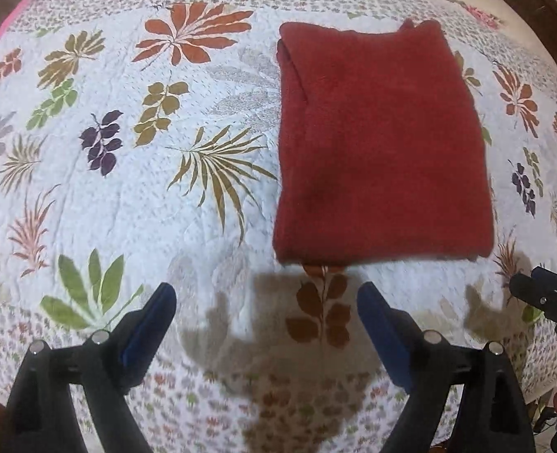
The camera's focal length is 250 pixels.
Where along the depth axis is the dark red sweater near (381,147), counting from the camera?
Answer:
~18.5 cm.
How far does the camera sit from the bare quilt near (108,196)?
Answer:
~19.5 cm.
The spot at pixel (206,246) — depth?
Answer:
~19.3 cm.
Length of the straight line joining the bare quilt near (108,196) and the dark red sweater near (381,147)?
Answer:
~24.4 cm.
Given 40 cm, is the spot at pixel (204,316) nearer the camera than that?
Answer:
Yes.
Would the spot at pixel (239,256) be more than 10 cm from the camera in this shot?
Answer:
Yes.
